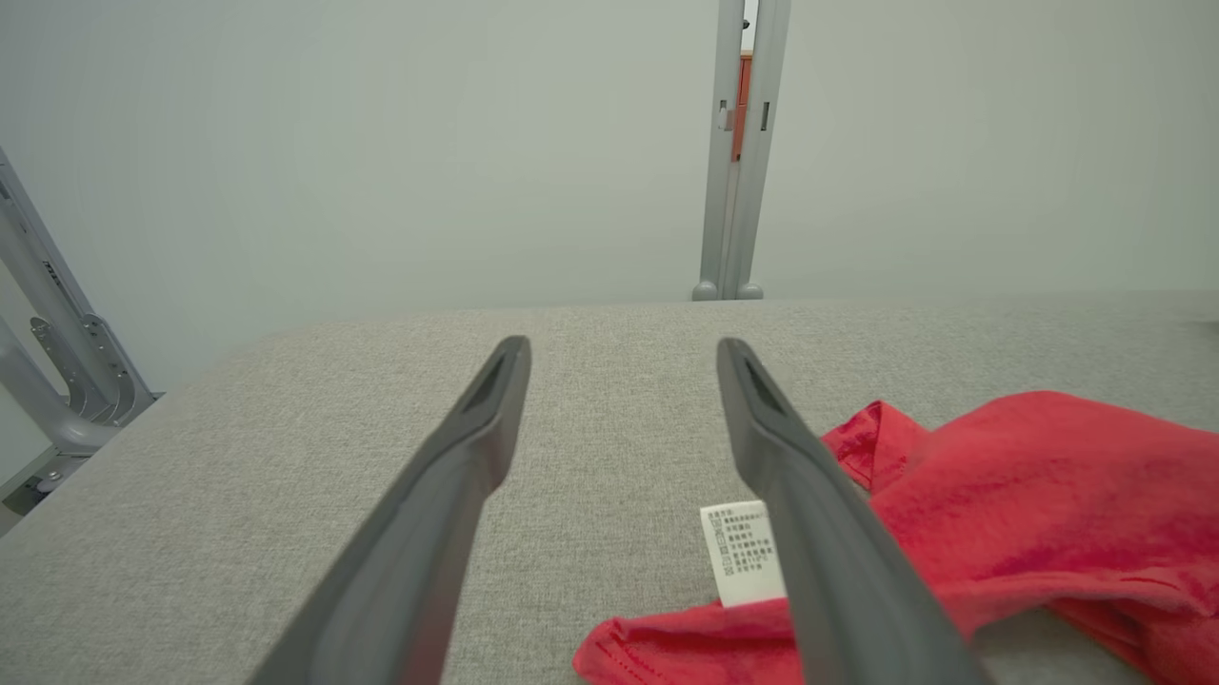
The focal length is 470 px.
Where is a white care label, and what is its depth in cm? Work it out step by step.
Location: (734, 524)
Endpoints: (731, 504), (754, 601)
Size in the image = √((754 − 731)² + (601 − 504)²) = 100 px
Physical size ≈ 3.2 cm
Depth = focal length × physical size / size in the image = 470 × 3.2 / 100 = 15.0 cm
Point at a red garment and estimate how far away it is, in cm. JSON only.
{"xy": [1048, 500], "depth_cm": 15.1}
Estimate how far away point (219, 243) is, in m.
0.676
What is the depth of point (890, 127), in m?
0.613
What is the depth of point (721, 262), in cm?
72.5
